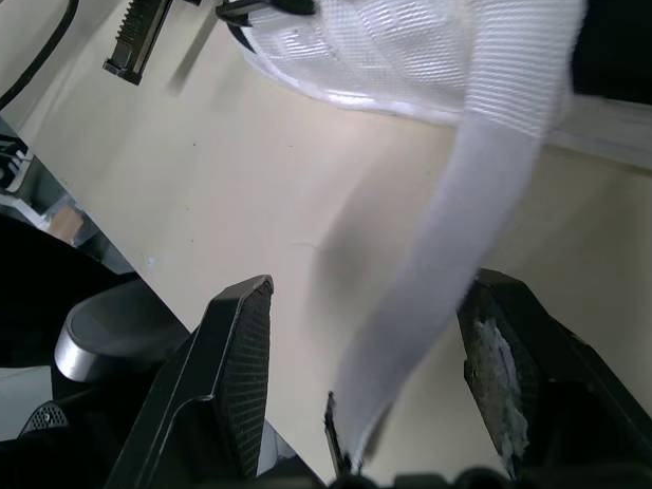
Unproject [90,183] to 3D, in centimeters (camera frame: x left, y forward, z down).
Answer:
(12.2, 21.3, -3.2)

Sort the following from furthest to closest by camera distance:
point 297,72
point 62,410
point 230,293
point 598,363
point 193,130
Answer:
1. point 62,410
2. point 193,130
3. point 297,72
4. point 230,293
5. point 598,363

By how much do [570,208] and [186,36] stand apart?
18.6cm

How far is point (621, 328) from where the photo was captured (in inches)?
3.43

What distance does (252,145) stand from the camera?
0.533 ft

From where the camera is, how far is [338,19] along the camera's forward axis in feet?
0.319

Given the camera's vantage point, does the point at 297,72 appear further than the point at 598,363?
Yes

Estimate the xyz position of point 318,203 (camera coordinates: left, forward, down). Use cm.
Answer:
(0.2, 14.0, -1.4)

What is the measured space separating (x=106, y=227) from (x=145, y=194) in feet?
0.101

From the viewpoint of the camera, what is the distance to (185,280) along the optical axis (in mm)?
167

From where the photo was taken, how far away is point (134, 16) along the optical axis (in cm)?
16.7

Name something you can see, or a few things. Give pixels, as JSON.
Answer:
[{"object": "loose white webbing strap", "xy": [455, 259]}]

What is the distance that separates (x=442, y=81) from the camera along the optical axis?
9.7 centimetres

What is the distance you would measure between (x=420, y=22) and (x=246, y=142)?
3.83 inches

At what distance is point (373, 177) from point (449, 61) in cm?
5.0

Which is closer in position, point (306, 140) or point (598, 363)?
point (598, 363)

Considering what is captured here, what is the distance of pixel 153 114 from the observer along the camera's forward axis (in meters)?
0.198

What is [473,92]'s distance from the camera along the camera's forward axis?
7.4 centimetres
